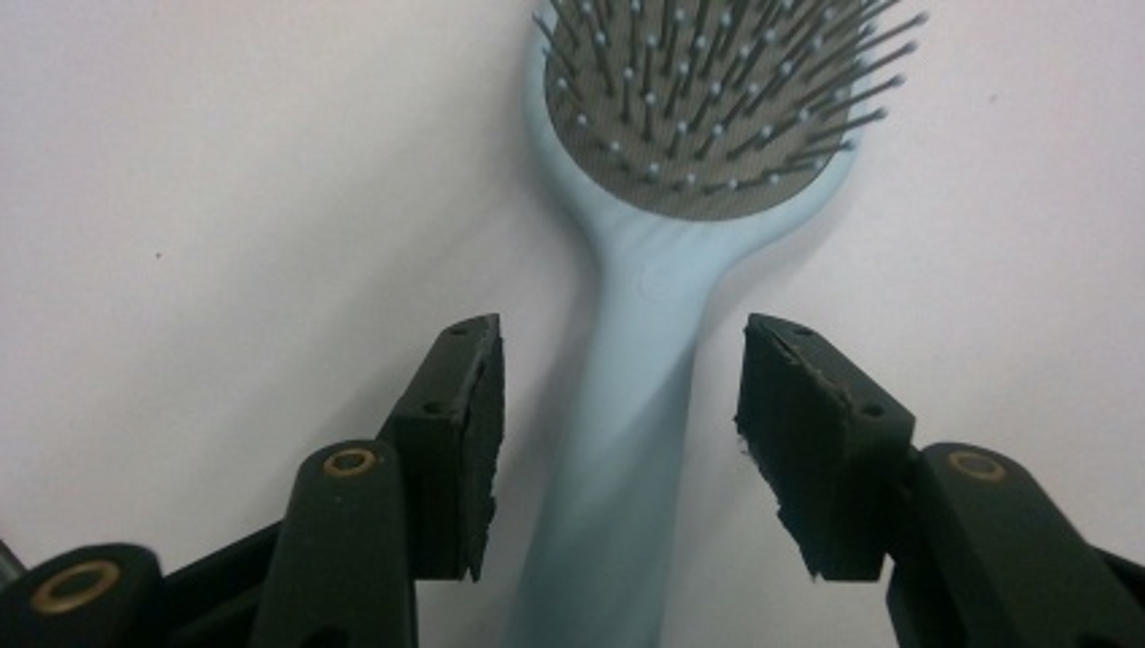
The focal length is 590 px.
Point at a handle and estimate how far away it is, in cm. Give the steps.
Pixel: (590, 595)
Endpoints: (562, 446), (679, 465)
Size in pixels = sqrt((679 - 562)**2 + (465 - 446)**2) = 119 px
True size ~ 1.9 cm
Depth = focal length * true size / size in pixels = 590 * 1.9 / 119 = 9.4 cm
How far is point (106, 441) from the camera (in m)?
0.13
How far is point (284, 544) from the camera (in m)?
0.05
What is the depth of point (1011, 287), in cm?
13.2
